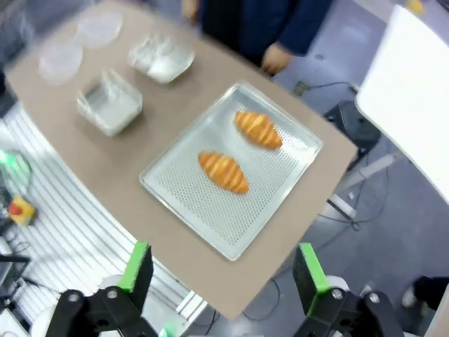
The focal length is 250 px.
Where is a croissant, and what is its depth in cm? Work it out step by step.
Position in the image: (256, 126)
Edges: (241, 110), (277, 147)
Span in pixels = √((277 − 241)² + (147 − 110)²) = 52 px
Physical span ≈ 13.6 cm
Distance = focal length × physical span ÷ span in pixels = 250 × 13.6 ÷ 52 = 65.4 cm
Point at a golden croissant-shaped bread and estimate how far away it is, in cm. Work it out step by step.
Position in the image: (222, 168)
Edges: (204, 151), (246, 192)
Span in pixels = √((246 − 204)² + (192 − 151)²) = 59 px
Physical span ≈ 14.1 cm
Distance = focal length × physical span ÷ span in pixels = 250 × 14.1 ÷ 59 = 59.7 cm
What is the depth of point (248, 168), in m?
0.645
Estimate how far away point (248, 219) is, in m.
0.607
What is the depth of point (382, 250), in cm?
151.5
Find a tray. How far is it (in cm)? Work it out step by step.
Position in the image: (228, 219)
Edges: (188, 128), (279, 204)
Span in pixels = √((279 − 188)² + (204 − 128)²) = 119 px
Physical span ≈ 30.6 cm
Distance = focal length × physical span ÷ span in pixels = 250 × 30.6 ÷ 119 = 64.3 cm
